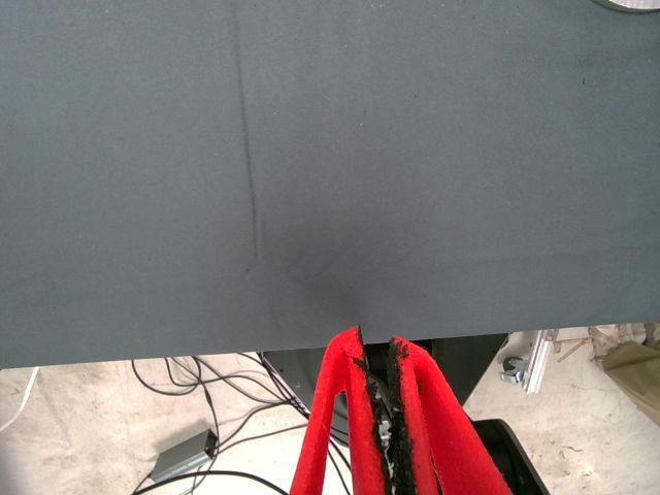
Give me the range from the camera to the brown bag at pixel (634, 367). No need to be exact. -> Around 1447 mm.
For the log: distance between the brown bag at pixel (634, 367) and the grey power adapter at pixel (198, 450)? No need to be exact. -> Around 1574 mm.
